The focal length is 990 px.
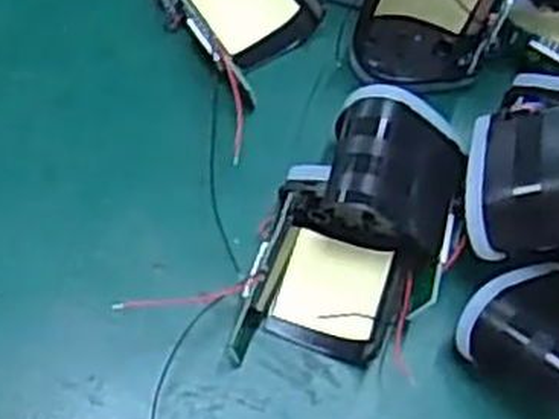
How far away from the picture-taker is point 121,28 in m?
0.281

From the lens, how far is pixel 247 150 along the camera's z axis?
266mm

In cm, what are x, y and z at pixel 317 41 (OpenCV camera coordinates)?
(1.1, -4.8, 28.2)

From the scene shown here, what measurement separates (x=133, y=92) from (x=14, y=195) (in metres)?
0.045

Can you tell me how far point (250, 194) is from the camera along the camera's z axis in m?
0.259

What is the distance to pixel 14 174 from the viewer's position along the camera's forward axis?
260 millimetres

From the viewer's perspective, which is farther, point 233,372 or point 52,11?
point 52,11

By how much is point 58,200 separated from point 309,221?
0.067m

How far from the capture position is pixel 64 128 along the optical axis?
0.268m

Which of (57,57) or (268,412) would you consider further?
(57,57)

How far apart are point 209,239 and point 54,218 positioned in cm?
4.1

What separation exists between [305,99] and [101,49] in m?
0.060

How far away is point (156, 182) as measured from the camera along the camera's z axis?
26.4cm

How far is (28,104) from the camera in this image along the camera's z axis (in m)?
0.269

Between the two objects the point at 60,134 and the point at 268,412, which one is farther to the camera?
the point at 60,134

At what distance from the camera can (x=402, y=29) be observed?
0.279 m

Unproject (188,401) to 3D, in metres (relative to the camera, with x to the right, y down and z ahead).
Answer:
(-0.022, 0.046, 0.236)

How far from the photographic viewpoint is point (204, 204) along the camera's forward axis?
0.858ft

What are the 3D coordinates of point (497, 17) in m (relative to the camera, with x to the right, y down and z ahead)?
(0.055, -0.049, 0.254)

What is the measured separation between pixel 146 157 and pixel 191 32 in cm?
4.0

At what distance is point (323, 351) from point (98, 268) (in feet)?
0.198
